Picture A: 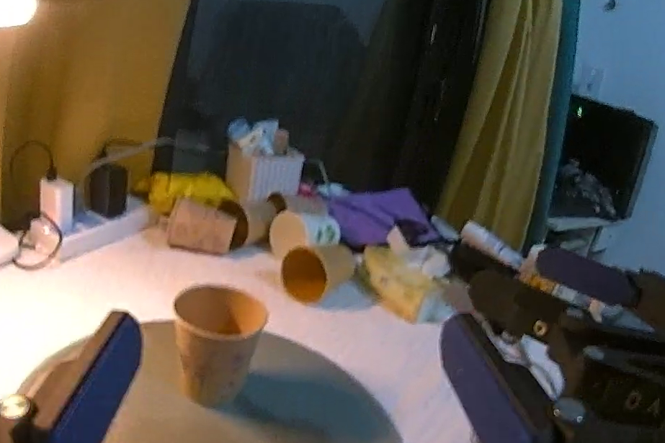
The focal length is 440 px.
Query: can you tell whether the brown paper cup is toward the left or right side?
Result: Left
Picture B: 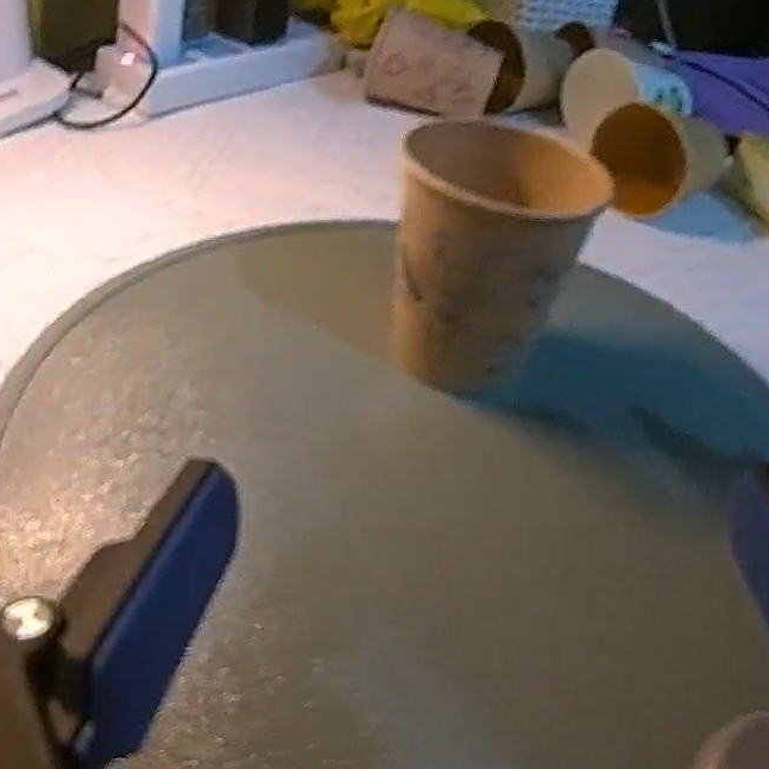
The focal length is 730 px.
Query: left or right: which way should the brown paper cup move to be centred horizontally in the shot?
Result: Left
